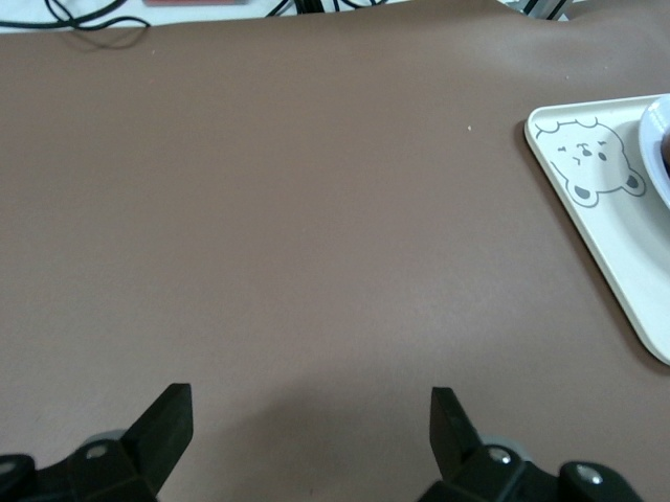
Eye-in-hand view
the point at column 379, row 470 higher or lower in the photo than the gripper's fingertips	lower
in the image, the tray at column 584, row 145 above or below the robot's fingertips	above
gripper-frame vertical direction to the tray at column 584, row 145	up
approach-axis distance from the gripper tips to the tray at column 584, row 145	269 mm
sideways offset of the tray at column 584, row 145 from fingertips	266 mm right
